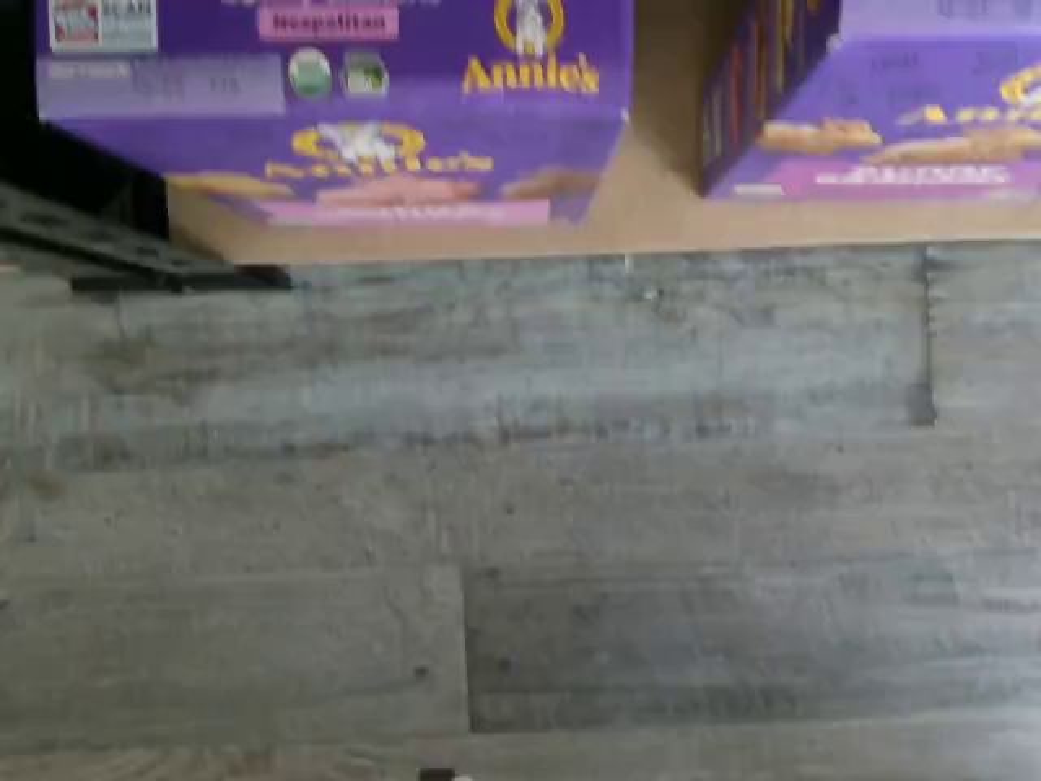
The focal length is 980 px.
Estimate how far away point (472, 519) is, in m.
0.498
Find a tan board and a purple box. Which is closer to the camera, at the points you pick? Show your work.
Tan board: pixel (648, 210), depth ~ 42.5 cm
Purple box: pixel (304, 113), depth ~ 22.8 cm
Comparison: 22.8 < 42.5
Closer: purple box
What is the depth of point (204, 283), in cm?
48.2
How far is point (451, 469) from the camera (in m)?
0.498
